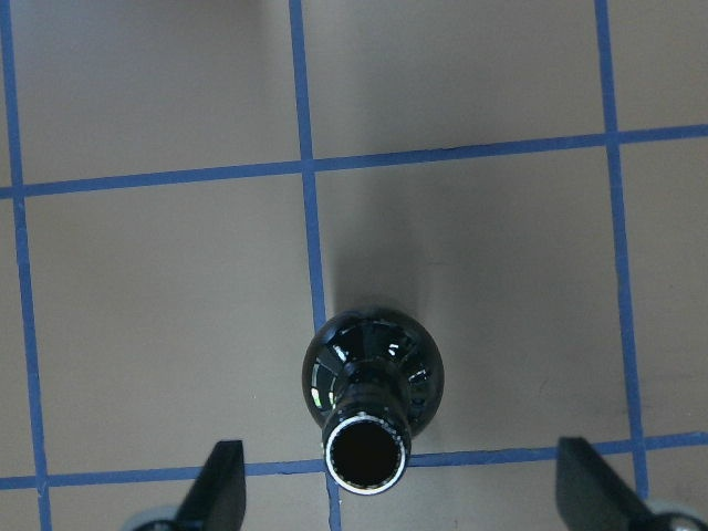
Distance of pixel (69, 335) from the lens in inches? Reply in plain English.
Estimated at 16.4 in.
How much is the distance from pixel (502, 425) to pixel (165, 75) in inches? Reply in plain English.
Around 15.3 in.
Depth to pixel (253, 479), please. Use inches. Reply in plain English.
Around 16.2 in.
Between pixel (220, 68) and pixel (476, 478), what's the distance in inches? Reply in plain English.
Approximately 15.2 in.
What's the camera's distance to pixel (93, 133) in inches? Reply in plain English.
Somewhere near 16.3 in.
